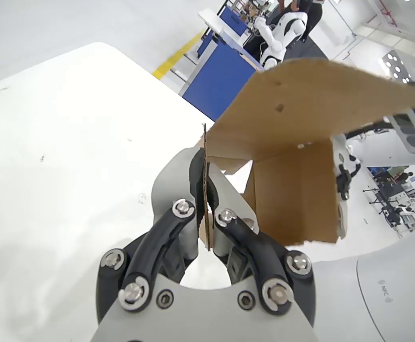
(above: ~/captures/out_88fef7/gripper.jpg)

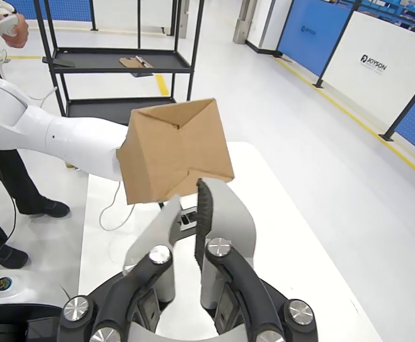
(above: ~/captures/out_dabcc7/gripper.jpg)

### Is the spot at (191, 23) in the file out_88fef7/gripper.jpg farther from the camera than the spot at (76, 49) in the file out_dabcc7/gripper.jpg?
Yes.

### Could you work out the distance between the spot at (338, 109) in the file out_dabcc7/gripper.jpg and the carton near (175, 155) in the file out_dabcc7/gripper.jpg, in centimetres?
334.0

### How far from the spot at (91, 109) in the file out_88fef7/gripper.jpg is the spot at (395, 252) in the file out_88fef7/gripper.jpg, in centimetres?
67.6

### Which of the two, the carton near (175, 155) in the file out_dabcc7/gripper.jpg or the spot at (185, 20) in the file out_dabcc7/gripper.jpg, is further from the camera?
spot at (185, 20) in the file out_dabcc7/gripper.jpg

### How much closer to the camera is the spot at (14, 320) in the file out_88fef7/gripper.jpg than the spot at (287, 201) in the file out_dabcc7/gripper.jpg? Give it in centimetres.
51.1

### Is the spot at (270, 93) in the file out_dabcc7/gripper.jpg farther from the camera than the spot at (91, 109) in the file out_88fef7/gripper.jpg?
Yes.

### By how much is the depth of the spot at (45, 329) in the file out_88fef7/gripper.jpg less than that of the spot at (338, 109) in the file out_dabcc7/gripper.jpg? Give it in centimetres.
280.7

